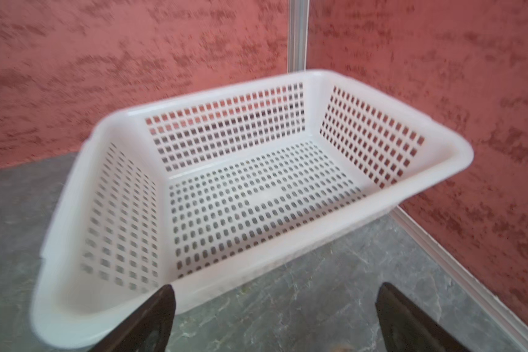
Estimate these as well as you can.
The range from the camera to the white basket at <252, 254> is 5.1 in.
